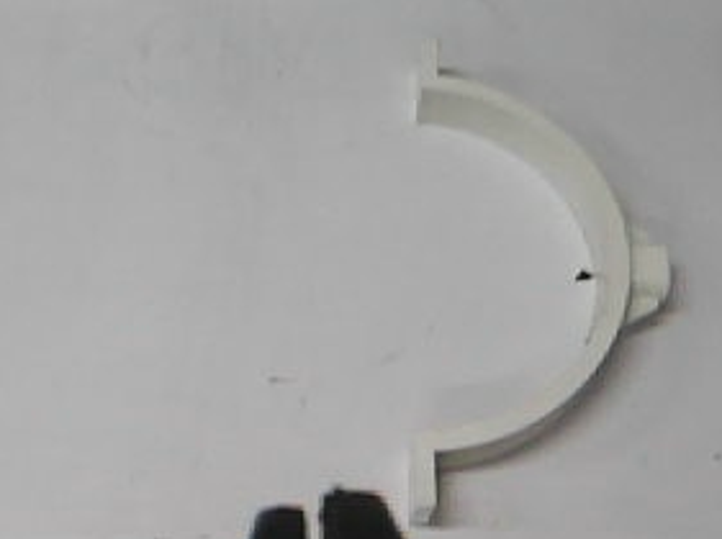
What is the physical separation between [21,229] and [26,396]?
5.4cm

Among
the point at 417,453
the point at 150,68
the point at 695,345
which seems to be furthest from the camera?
the point at 150,68

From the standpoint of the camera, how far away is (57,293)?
37.2 centimetres

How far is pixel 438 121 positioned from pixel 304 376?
9.5 centimetres

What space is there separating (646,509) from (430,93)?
13.7cm

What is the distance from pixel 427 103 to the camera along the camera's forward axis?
393 millimetres

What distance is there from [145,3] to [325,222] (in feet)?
0.334

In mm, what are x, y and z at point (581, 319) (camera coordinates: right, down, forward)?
(65, 15, 377)

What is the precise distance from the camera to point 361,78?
410 mm

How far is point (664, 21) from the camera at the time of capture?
0.423 meters

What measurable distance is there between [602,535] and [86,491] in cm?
14.1

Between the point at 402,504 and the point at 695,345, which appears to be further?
the point at 695,345

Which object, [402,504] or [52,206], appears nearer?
[402,504]

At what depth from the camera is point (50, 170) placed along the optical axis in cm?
39.1

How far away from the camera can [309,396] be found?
0.361 metres

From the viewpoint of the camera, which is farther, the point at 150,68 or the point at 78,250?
the point at 150,68

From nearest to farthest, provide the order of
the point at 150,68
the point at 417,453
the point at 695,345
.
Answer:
the point at 417,453 → the point at 695,345 → the point at 150,68

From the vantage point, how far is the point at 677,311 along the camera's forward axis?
0.378 metres

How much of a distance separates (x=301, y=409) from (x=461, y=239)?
73 mm

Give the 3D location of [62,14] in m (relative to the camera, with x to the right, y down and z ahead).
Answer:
(-0.099, -0.085, 0.417)

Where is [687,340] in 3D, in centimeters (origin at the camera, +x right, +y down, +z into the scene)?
(9.5, 2.1, 37.4)

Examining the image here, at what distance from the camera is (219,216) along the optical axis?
0.386m

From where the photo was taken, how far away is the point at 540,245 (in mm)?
386
